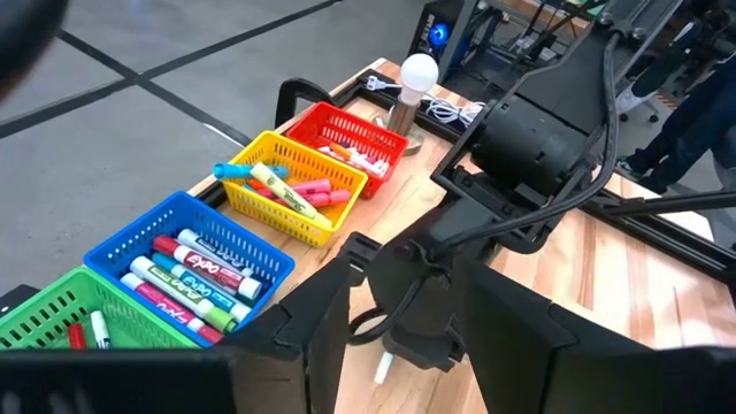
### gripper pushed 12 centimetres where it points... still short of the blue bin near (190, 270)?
yep

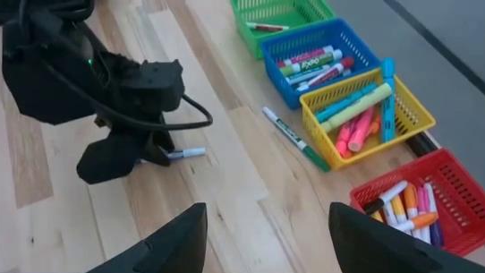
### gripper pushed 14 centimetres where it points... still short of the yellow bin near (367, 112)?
yep

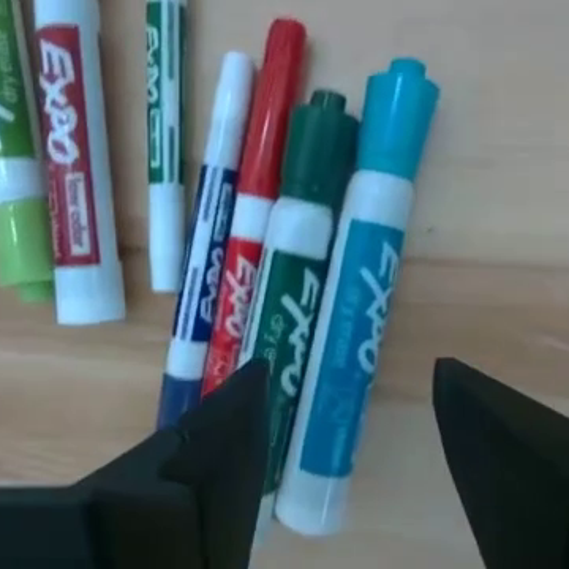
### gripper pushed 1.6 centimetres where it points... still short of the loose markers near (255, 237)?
yep

